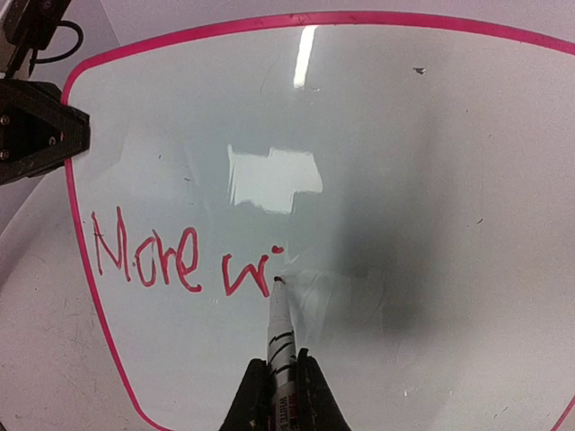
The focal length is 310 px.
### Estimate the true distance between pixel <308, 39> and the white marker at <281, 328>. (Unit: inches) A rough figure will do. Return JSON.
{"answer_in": 4}

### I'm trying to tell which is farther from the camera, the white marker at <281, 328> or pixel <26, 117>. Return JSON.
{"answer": "pixel <26, 117>"}

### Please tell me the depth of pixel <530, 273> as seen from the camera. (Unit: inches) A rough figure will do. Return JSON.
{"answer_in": 5}

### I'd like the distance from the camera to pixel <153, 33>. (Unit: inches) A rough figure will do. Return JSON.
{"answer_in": 23}

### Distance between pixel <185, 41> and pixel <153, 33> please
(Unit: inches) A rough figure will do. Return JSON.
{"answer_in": 25}

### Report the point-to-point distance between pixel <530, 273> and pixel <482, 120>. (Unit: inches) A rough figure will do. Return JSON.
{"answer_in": 3}

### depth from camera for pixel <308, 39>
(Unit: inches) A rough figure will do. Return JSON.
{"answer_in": 4}

